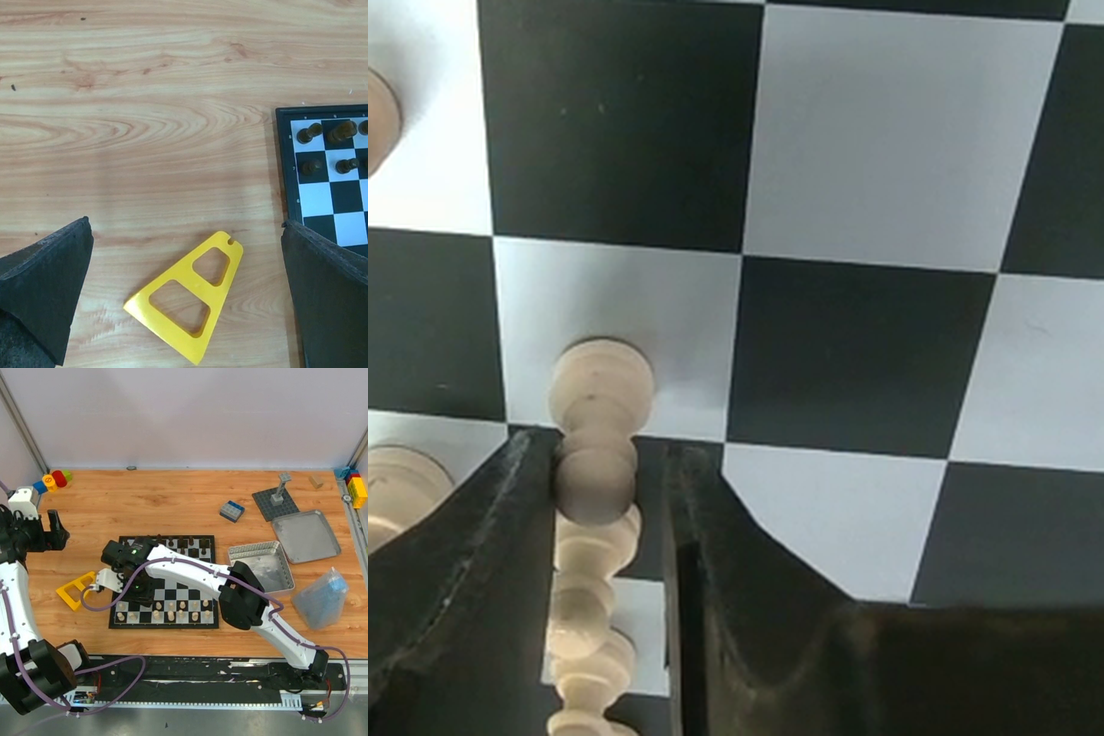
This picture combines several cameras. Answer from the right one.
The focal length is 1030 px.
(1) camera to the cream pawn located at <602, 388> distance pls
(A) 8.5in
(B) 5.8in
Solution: B
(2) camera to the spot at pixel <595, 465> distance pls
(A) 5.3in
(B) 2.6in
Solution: A
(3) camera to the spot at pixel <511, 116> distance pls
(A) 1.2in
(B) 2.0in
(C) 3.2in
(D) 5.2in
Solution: D
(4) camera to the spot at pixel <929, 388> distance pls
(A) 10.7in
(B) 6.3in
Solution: B
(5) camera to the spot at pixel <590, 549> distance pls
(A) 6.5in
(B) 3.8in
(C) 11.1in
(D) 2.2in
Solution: A
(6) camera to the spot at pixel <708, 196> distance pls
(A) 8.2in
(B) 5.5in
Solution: B
